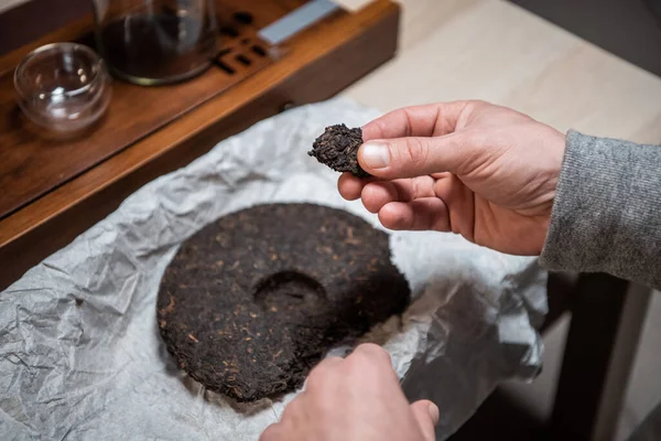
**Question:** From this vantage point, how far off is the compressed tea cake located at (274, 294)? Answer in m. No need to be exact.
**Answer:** Roughly 0.80 metres.

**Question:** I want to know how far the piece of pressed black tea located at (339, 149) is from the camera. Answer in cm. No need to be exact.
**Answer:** Roughly 75 centimetres.

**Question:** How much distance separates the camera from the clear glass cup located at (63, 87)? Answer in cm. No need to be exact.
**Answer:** Roughly 86 centimetres.

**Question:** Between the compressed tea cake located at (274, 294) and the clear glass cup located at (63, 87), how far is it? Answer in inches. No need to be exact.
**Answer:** Roughly 9 inches.

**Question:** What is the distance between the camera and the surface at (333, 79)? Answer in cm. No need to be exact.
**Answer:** Roughly 93 centimetres.

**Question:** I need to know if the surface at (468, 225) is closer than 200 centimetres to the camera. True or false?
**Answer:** True.

